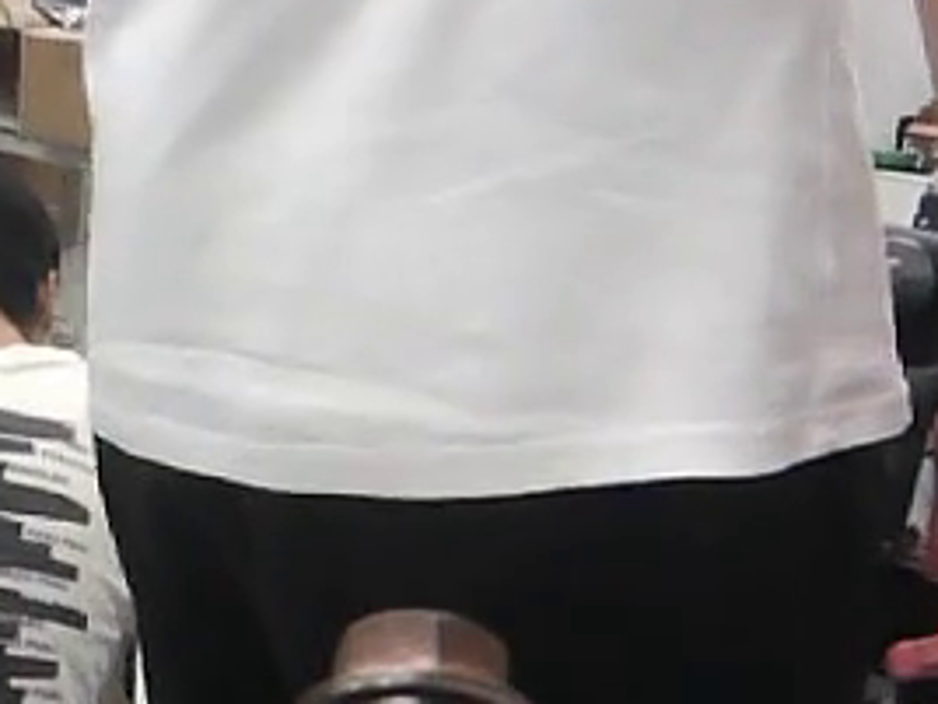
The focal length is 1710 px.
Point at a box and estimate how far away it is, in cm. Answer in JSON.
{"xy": [57, 103], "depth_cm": 346.1}
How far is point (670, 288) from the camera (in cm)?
60.1
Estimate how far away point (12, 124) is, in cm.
355.7
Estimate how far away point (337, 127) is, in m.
0.615
